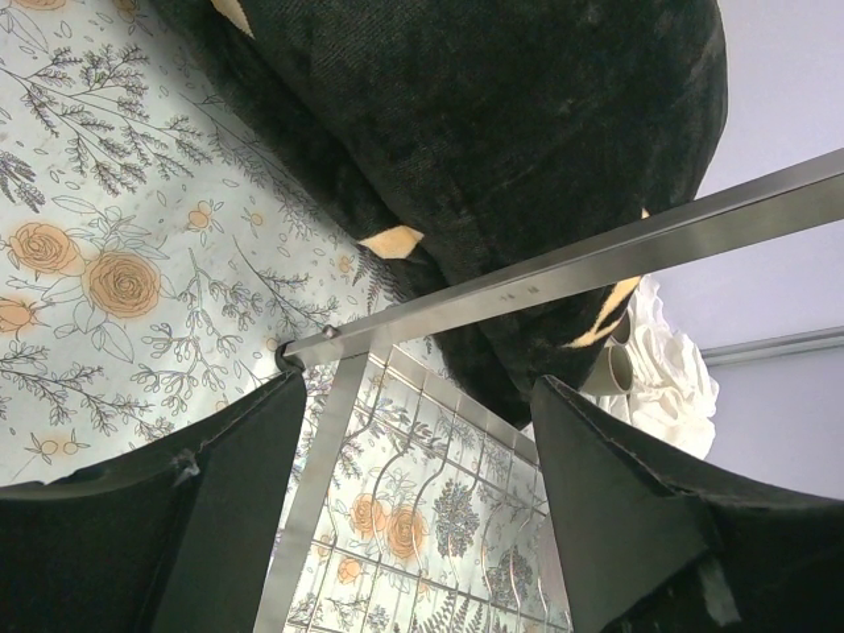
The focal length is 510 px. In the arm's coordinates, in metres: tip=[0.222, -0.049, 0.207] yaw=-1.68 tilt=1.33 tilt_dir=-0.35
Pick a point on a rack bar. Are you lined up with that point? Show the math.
Rack bar: pixel (789, 191)
Going straight down, the gripper lands at: (163, 445)
Gap right in the picture: about 0.055 m
Gap up in the picture: about 0.049 m
Picture right, in the arm's axes = (cos(yaw), sin(yaw)) = (cos(-1.68), sin(-1.68)) = (-0.109, -0.994)
Picture up, in the arm's axes = (-sin(yaw), cos(yaw)) = (0.994, -0.109)
Move = gap right * picture right + gap up * picture up = 0.055 * (-0.109, -0.994) + 0.049 * (0.994, -0.109) = (0.043, -0.060) m
Target = tip + move = (0.222, -0.049) + (0.043, -0.060) = (0.265, -0.109) m
Distance to move = sqrt(0.043^2 + (-0.060)^2) = 0.074 m
Lined up (within 0.02 m)? 0.074 >= 0.02, so no
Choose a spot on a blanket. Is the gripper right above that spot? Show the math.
Blanket: pixel (472, 137)
Going straight down, the gripper lands at: (163, 445)
Gap right in the picture: about 0.093 m
Gap up in the picture: about 0.174 m
Picture right, in the arm's axes = (cos(yaw), sin(yaw)) = (cos(-1.68), sin(-1.68)) = (-0.109, -0.994)
Picture up, in the arm's axes = (-sin(yaw), cos(yaw)) = (0.994, -0.109)
Move = gap right * picture right + gap up * picture up = 0.093 * (-0.109, -0.994) + 0.174 * (0.994, -0.109) = (0.163, -0.111) m
Target = tip + move = (0.222, -0.049) + (0.163, -0.111) = (0.385, -0.160) m
Distance to move = sqrt(0.163^2 + (-0.111)^2) = 0.197 m
Lined up (within 0.02 m)? 0.197 >= 0.02, so no
